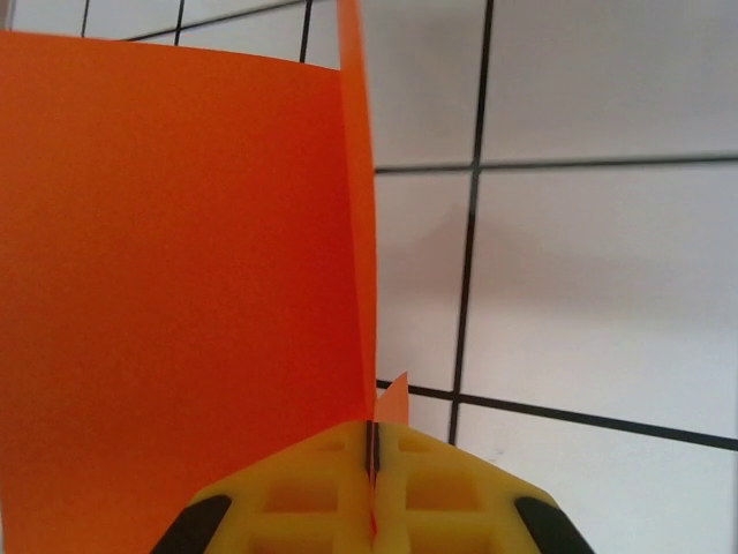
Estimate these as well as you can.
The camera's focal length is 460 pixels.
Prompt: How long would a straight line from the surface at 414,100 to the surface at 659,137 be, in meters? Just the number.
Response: 0.104

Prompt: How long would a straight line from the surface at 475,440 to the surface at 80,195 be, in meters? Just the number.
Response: 0.167

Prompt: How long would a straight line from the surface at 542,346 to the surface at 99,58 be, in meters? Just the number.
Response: 0.183

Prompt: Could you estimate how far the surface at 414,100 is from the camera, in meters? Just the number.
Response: 0.217

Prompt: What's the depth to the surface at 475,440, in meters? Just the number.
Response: 0.188

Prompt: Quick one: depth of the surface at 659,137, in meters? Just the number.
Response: 0.173

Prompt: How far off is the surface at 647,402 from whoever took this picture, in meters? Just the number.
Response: 0.165

